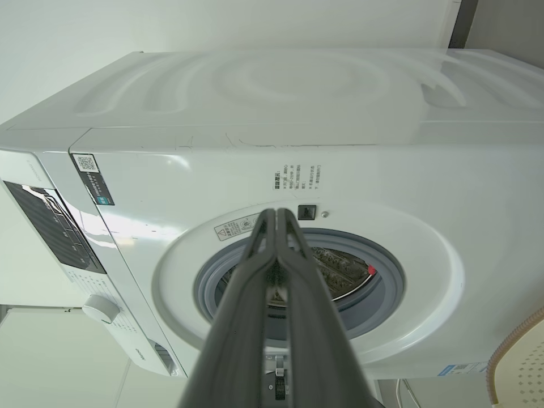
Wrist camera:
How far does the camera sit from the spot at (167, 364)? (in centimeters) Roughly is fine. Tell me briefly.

From the lens, the spot at (167, 364) is about 62 centimeters away.

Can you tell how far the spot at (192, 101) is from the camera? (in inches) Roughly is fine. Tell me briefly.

In camera coordinates, the spot at (192, 101) has a depth of 15 inches.

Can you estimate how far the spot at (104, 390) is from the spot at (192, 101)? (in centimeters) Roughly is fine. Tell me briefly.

Measured point to point, the spot at (192, 101) and the spot at (104, 390) are 136 centimeters apart.

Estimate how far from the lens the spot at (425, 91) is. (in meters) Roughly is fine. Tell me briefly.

Along the camera's viewing axis, the spot at (425, 91) is 0.40 meters out.

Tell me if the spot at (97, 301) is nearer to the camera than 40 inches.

Yep

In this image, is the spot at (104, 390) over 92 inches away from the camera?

Nope

